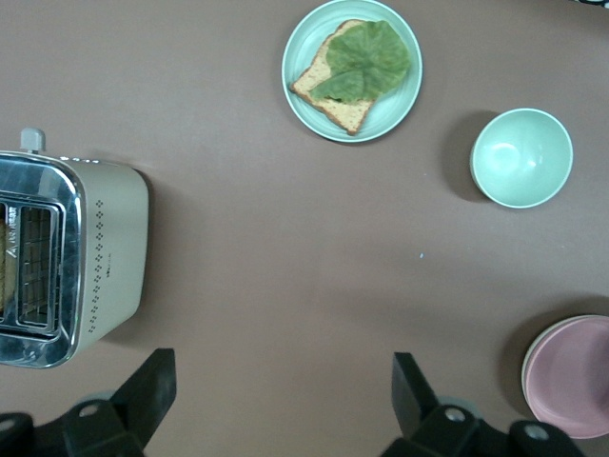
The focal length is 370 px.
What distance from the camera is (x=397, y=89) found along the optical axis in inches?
21.04

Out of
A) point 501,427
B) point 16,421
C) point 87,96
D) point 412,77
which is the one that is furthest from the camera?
point 501,427

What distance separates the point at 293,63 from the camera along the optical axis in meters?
0.534

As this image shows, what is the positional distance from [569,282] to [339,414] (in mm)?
423

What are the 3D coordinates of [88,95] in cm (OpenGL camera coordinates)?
(-33.8, 21.1, -56.2)

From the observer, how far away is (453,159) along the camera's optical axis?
1.818 ft

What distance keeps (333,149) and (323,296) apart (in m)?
0.230

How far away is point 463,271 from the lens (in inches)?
22.60

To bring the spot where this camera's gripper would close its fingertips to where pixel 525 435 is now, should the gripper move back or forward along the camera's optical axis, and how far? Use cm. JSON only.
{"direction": "back", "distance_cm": 7.1}

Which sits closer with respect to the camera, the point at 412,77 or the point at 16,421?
the point at 16,421

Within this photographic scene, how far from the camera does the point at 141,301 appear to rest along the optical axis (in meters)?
0.600

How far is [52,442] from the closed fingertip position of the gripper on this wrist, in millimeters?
88

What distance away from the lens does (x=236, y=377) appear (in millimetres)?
610

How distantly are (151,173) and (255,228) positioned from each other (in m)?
0.183

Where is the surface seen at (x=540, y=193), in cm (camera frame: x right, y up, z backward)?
(33.1, 5.5, -51.9)

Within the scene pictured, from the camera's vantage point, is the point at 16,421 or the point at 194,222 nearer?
the point at 16,421

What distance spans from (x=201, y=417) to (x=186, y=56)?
0.582 m

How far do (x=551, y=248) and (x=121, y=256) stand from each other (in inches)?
24.92

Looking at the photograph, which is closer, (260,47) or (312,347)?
(260,47)

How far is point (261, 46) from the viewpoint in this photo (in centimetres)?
54.4

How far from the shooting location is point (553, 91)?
21.14 inches

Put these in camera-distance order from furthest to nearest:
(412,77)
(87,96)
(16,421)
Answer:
(87,96) → (412,77) → (16,421)

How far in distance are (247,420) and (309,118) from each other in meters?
0.502

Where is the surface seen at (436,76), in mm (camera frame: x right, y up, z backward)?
(190, 230, -541)

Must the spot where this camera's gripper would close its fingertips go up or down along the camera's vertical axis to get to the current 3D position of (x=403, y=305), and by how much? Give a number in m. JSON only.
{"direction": "down", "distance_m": 0.053}

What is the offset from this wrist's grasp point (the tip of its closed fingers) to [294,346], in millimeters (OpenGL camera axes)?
(-11, -122, -435)

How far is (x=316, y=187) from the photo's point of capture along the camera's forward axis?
0.567 metres
